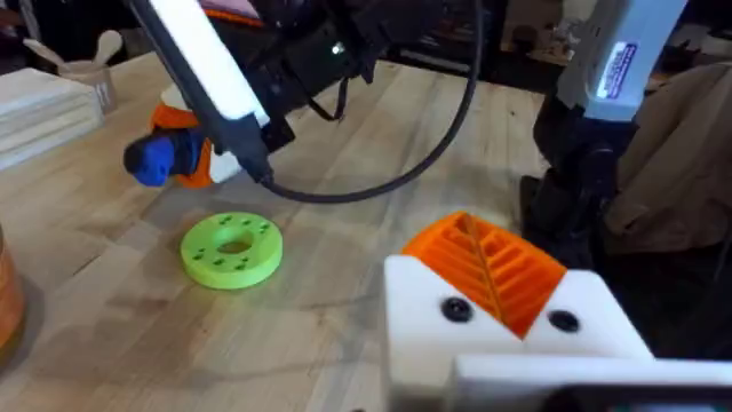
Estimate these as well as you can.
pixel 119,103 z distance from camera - 0.62 meters
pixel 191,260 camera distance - 0.36 meters
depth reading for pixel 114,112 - 0.59 meters
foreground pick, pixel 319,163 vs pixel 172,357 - pixel 172,357
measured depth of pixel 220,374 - 0.30 meters
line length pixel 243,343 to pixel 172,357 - 0.05 meters
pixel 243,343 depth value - 0.32 meters
